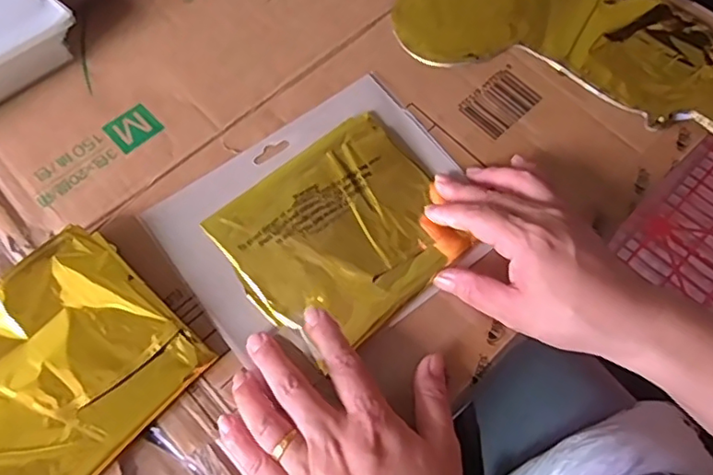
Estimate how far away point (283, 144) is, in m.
0.397
